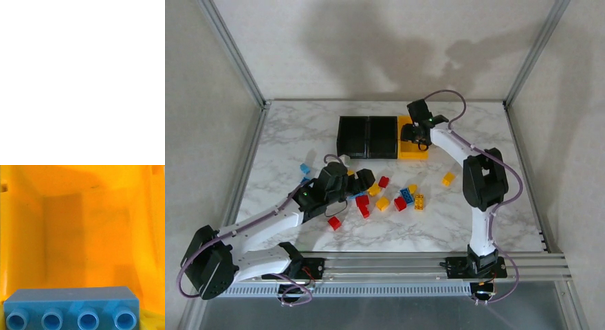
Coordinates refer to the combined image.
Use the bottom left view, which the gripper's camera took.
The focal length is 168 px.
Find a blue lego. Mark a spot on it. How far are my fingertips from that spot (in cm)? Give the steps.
Where the fingertips would meet: at (71, 315), depth ≈ 9.3 cm
Blue lego: at (71, 316), depth ≈ 7.6 cm
Ahead = object depth - fingertip depth = 7.6 - 9.3 = -1.7 cm
Right of the fingertips ≈ 0.0 cm
Down from the fingertips ≈ -0.6 cm
Total distance = sqrt(ahead^2 + right^2 + down^2) = sqrt((-1.7)^2 + 0.0^2 + (-0.6)^2) = 1.8 cm
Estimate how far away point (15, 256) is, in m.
0.127
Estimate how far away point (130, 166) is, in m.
0.152
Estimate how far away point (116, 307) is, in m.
0.075
